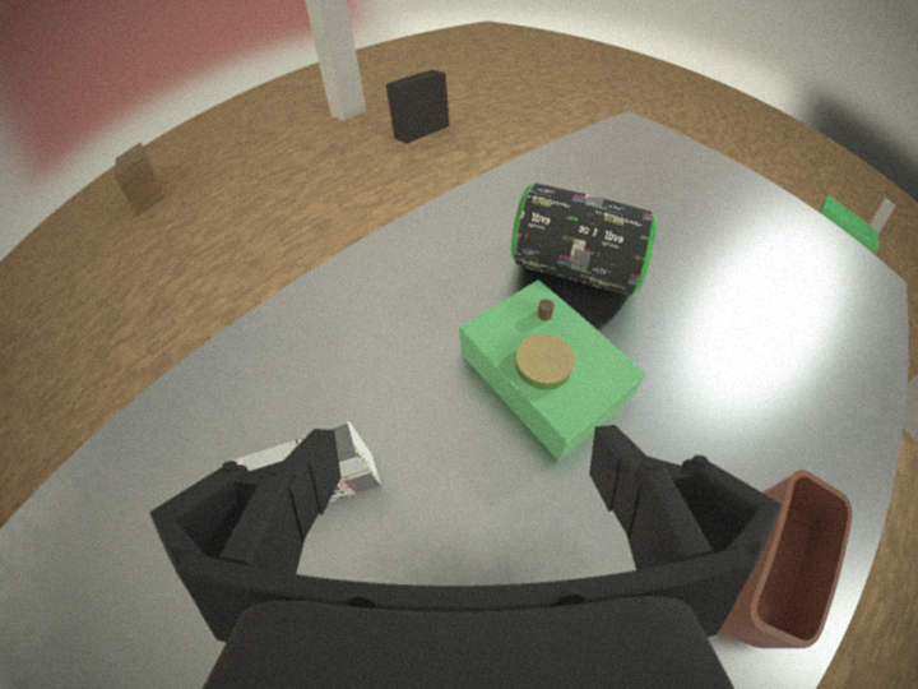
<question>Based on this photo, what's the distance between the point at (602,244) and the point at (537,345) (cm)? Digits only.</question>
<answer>10</answer>
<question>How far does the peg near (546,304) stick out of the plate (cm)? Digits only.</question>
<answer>1</answer>
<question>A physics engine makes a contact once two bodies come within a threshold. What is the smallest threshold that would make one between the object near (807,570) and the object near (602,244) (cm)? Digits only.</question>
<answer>18</answer>
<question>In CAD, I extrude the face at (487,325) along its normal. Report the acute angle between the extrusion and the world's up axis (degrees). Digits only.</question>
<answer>0</answer>
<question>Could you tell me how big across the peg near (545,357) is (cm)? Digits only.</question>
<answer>4</answer>
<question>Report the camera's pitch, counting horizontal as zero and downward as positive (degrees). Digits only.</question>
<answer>54</answer>
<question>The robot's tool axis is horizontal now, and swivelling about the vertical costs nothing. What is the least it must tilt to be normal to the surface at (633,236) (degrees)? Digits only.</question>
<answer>55</answer>
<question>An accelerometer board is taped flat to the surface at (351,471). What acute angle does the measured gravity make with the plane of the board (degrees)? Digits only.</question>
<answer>0</answer>
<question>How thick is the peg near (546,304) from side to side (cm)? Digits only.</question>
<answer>1</answer>
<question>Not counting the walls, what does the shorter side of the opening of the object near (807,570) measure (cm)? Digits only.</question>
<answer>5</answer>
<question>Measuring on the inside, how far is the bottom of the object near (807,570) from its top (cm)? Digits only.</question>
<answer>4</answer>
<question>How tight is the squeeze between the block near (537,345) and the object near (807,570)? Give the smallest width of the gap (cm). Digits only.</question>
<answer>12</answer>
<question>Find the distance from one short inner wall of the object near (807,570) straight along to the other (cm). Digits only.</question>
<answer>10</answer>
